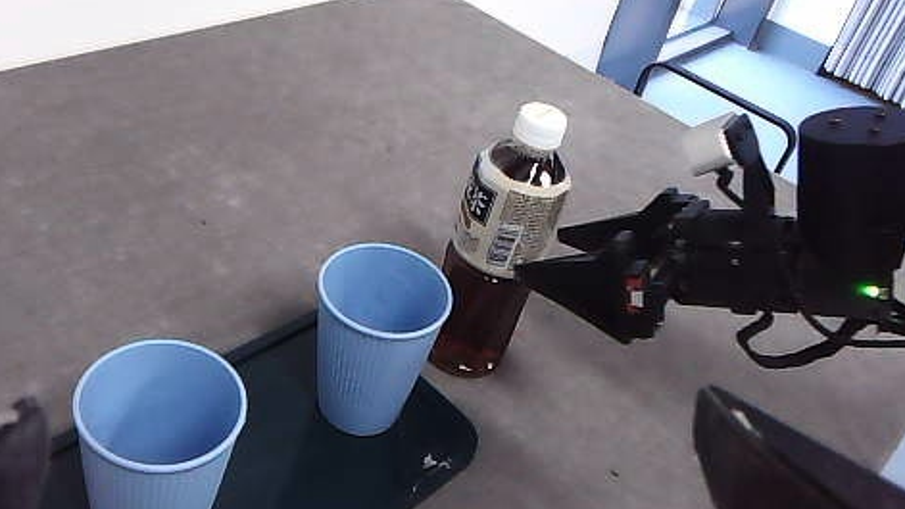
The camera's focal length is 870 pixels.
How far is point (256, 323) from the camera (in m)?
0.649
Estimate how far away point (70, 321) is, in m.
0.616
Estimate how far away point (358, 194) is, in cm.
80.5
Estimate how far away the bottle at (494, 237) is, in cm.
58.0
